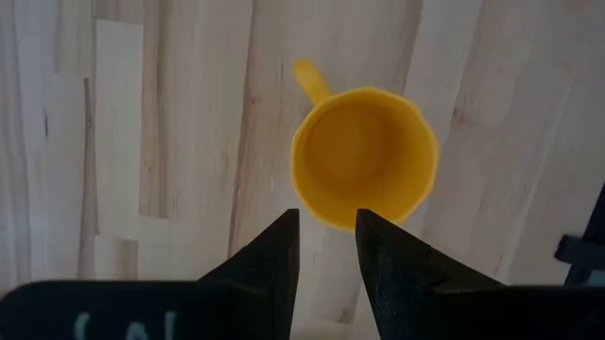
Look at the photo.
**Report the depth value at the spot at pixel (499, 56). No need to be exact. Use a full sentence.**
The spot at pixel (499, 56) appears at a camera distance of 26 centimetres.

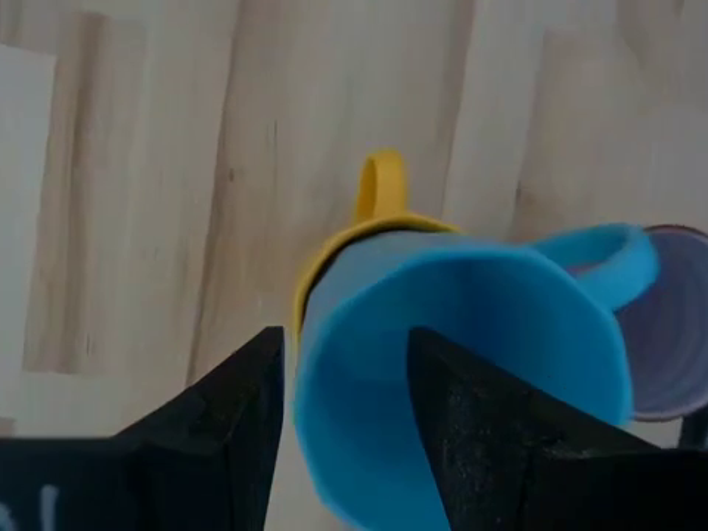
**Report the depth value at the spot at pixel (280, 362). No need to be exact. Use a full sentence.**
The spot at pixel (280, 362) appears at a camera distance of 9 centimetres.

